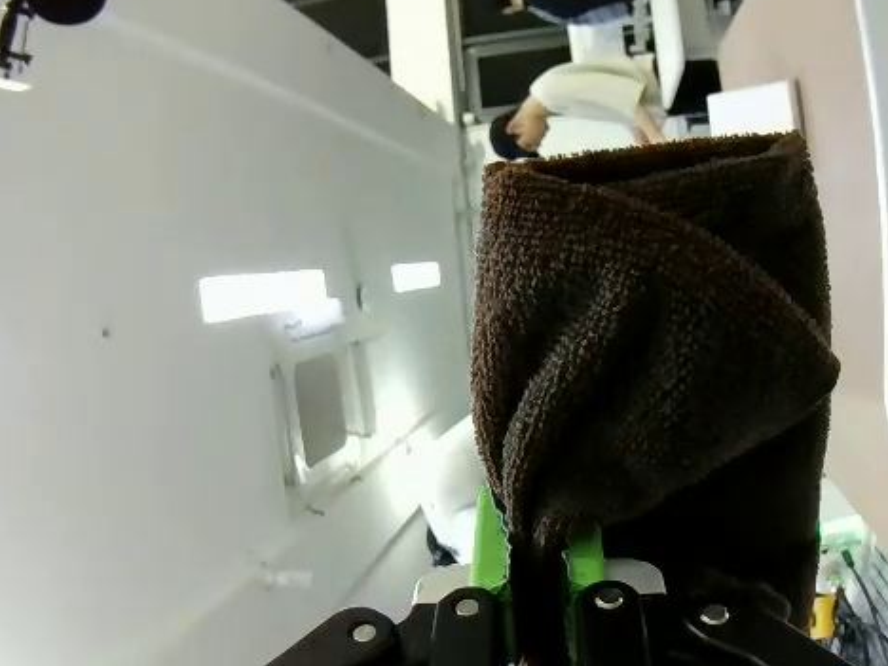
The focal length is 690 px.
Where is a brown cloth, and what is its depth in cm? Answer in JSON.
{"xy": [653, 378], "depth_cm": 12.4}
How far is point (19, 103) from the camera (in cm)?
158.6
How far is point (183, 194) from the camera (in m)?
2.373
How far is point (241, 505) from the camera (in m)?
2.516
